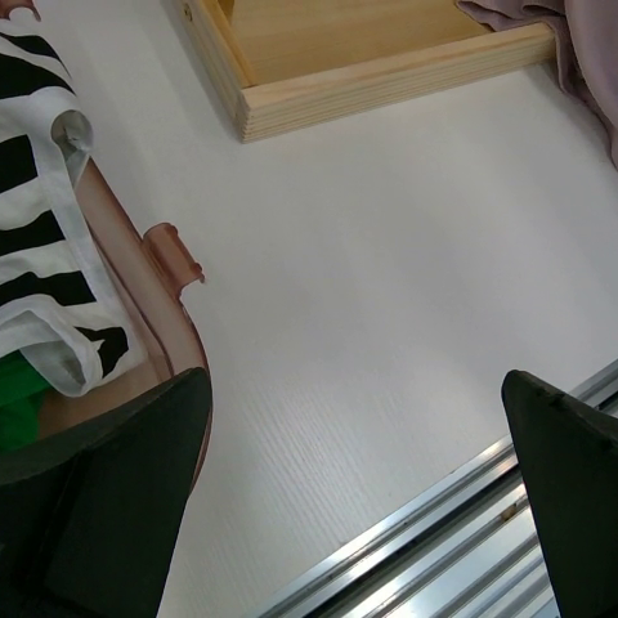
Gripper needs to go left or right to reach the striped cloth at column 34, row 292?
Left
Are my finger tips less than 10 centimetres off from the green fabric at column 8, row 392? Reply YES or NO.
NO
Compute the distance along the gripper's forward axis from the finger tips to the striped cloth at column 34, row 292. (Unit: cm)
~9.4 centimetres
